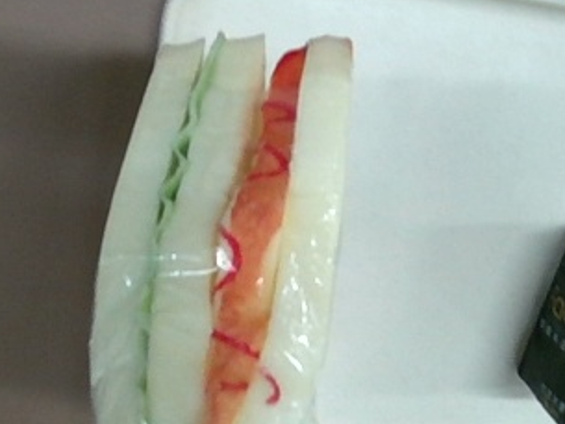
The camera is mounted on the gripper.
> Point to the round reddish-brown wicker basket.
The camera can't see the round reddish-brown wicker basket from here.
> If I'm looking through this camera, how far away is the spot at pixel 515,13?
Its depth is about 284 mm.
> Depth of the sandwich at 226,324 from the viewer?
Estimated at 140 mm.
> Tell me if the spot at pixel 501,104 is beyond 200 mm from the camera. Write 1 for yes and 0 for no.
1
